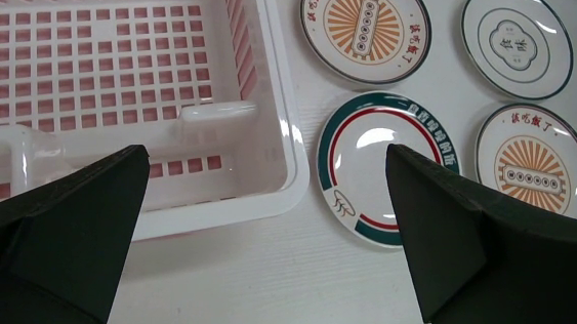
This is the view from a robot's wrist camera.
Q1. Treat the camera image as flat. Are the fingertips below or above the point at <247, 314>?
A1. In the camera image, the fingertips are above the point at <247, 314>.

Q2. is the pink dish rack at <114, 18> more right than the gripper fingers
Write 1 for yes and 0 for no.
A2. 0

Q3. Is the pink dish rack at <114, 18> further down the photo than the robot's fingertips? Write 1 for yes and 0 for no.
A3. 0.

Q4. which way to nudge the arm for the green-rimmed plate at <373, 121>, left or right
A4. From what I can see, right.

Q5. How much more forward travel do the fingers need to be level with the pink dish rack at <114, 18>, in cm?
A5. Around 27.5 cm to go.

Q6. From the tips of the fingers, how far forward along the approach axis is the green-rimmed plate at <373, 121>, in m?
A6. Roughly 0.212 m.

